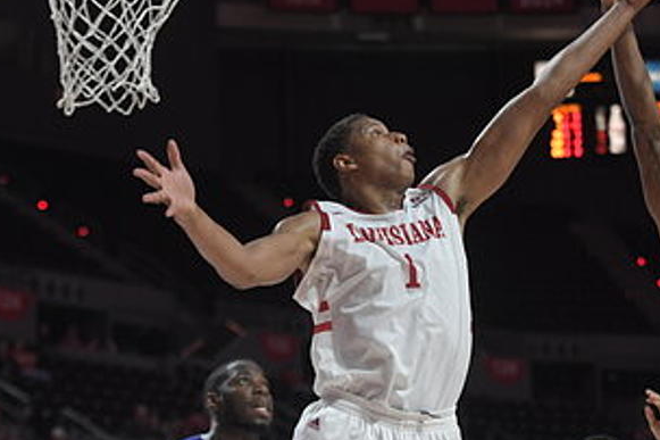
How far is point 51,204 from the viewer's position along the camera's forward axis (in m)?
21.9

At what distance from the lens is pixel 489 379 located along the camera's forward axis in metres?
21.8

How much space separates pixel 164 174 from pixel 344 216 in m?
0.63

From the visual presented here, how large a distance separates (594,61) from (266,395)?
2002mm

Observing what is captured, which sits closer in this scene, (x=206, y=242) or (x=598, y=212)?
(x=206, y=242)

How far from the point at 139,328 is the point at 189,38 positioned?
436 centimetres

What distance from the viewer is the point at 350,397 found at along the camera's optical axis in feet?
13.7

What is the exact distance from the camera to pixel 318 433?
4.13m

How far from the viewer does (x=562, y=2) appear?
17336 mm

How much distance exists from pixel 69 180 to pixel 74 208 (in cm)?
39

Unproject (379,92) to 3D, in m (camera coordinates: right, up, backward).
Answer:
(0.68, 1.73, -21.99)

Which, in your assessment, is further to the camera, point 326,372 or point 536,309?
point 536,309

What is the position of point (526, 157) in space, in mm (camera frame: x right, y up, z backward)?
(2645, 841, -21723)

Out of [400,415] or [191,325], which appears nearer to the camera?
[400,415]

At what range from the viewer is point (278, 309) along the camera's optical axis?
856 inches

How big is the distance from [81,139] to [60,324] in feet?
9.91

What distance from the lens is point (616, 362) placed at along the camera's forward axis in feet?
73.2

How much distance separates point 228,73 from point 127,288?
3247 mm

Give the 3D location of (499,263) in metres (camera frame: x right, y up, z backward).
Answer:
(2.39, -0.61, -22.84)

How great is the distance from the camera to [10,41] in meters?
18.0

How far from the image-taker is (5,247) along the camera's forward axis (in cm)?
2042
